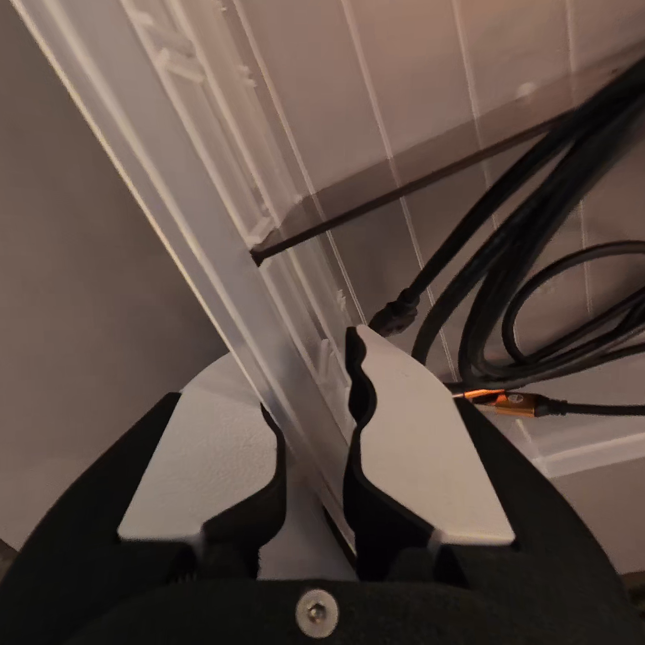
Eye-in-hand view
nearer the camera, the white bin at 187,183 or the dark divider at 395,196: white bin
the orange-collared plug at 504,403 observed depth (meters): 0.18
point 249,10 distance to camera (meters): 0.14
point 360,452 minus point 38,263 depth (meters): -0.11
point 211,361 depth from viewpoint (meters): 0.20
